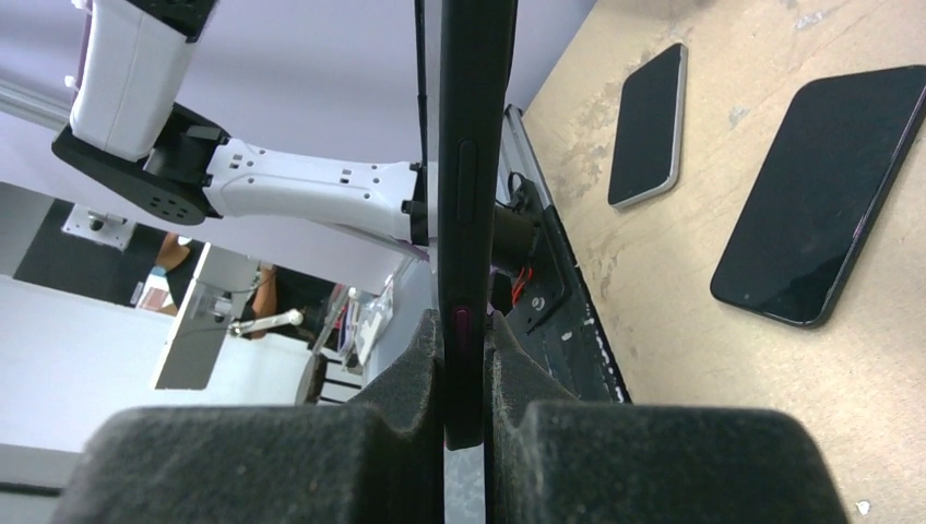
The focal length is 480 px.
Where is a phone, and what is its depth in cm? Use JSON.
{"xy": [853, 117], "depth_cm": 25.8}
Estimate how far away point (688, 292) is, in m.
0.330
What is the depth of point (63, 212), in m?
1.023
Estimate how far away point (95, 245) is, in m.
1.043
